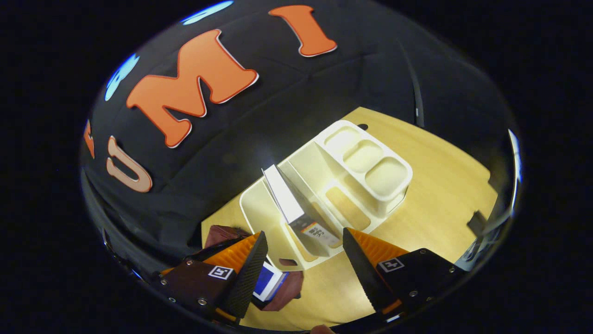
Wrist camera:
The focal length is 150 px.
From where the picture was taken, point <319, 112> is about 52.6 centimeters away.
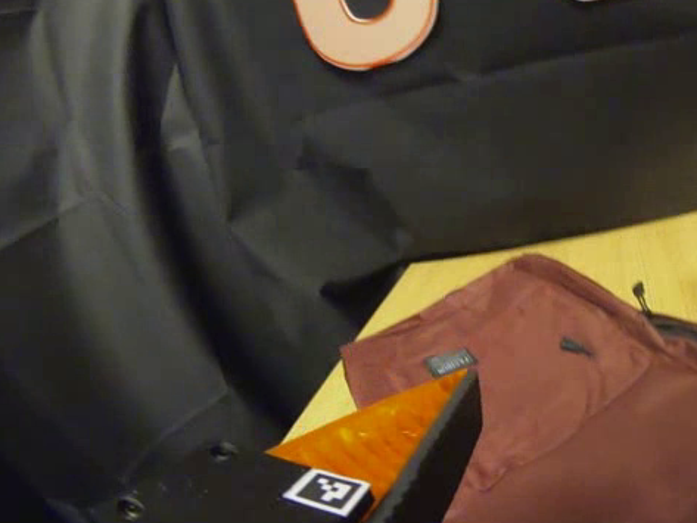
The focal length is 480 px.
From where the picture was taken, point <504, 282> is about 51.5 centimeters away.
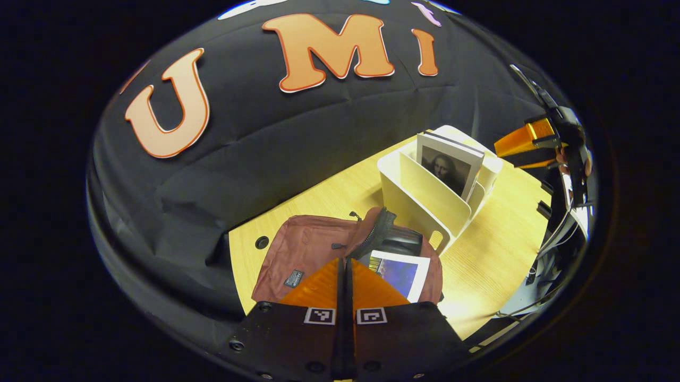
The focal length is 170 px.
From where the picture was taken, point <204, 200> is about 41.2 centimeters away.
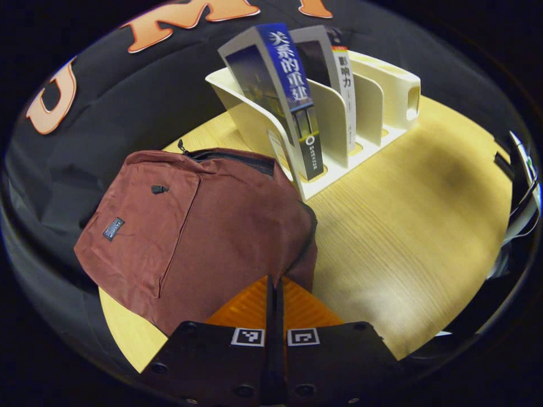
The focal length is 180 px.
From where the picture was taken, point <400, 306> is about 13.0 centimeters away.
